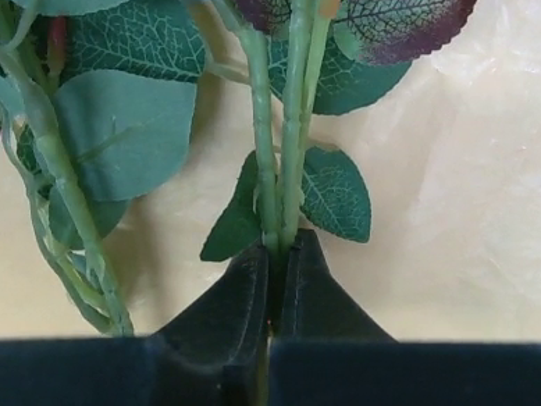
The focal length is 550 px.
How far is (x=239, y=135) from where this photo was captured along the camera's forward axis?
140mm

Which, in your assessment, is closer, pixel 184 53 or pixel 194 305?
pixel 194 305

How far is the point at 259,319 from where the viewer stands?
0.288 feet

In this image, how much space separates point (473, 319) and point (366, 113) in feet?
0.226

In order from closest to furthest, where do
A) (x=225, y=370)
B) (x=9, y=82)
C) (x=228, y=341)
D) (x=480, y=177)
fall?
(x=225, y=370)
(x=228, y=341)
(x=9, y=82)
(x=480, y=177)

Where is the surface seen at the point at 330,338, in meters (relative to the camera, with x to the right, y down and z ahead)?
(0.009, 0.019, 0.079)

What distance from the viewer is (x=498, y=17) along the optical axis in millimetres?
121

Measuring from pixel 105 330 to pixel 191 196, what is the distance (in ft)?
0.142

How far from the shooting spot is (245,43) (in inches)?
4.61

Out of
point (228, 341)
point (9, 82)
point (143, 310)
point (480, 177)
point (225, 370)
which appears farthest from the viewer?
point (143, 310)

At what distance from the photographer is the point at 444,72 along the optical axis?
128 millimetres

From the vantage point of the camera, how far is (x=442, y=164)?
13.7 cm

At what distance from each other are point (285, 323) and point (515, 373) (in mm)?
56

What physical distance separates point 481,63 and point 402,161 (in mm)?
31

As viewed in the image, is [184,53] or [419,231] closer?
[184,53]

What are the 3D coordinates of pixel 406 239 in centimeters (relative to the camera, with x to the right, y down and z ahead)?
(3.7, 1.0, 14.7)

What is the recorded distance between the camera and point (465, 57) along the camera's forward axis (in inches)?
4.95

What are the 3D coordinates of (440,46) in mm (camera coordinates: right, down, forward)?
(37, -34, 114)

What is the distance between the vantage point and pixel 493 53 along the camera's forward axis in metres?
0.125

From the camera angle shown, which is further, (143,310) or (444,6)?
(143,310)

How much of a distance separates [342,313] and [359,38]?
0.060m

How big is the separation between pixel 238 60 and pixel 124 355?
103mm

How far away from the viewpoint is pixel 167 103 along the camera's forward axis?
0.117 m
